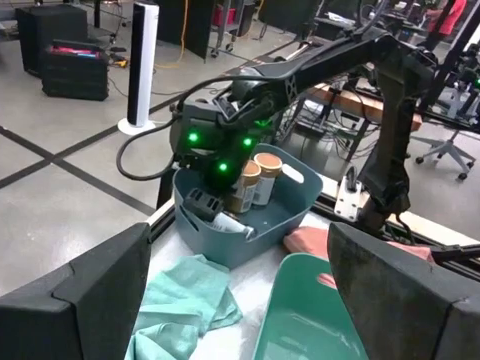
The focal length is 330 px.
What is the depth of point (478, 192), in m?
2.928
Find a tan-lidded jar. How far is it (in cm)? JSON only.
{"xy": [269, 163], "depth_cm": 66.4}
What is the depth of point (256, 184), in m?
0.660
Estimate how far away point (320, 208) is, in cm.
75.9
